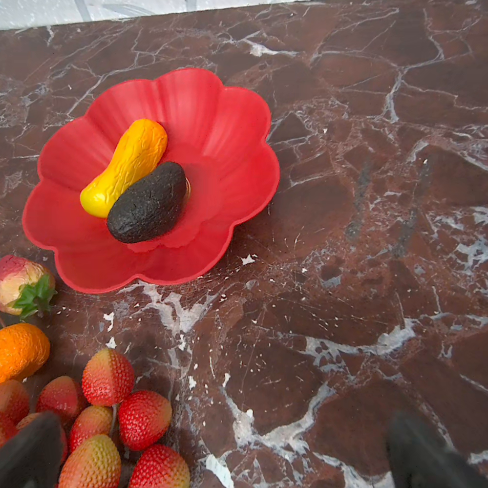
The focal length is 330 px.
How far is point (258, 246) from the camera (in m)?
0.314
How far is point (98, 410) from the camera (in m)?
0.245
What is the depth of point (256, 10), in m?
0.491
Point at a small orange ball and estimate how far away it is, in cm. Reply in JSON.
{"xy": [15, 354], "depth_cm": 26.8}
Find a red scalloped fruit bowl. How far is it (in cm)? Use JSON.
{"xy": [214, 118], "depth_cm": 36.7}
